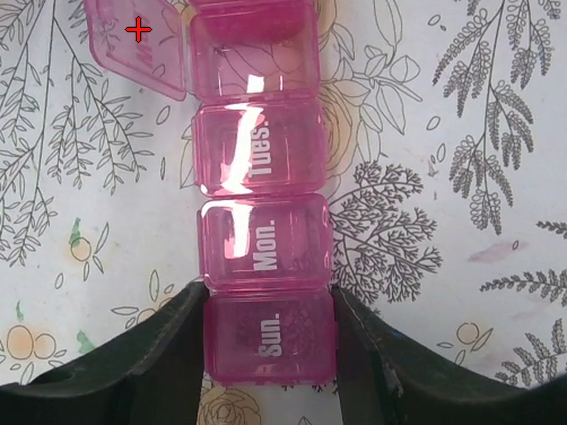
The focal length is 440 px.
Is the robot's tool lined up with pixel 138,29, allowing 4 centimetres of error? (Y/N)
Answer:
N.
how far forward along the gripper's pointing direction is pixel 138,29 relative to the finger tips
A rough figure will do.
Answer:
~4 centimetres.
